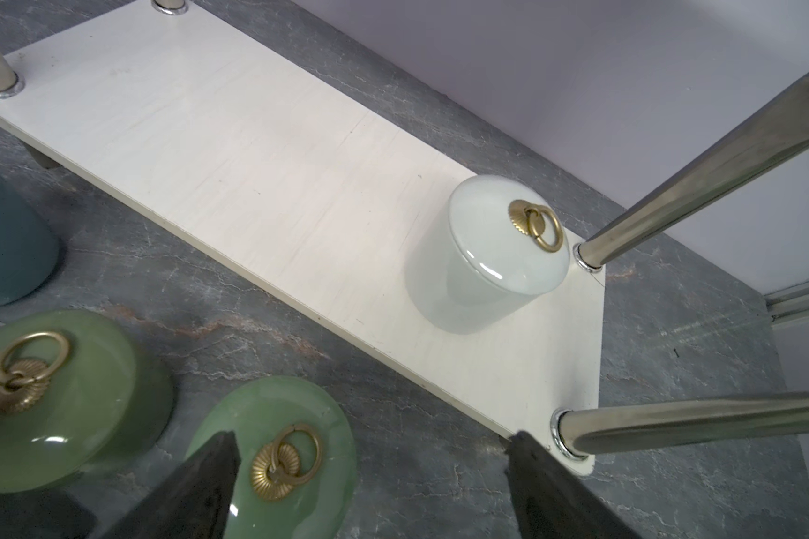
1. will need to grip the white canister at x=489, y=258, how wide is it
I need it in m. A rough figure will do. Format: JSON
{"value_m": 0.10}
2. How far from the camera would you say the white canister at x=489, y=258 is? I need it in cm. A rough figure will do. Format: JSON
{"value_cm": 16}
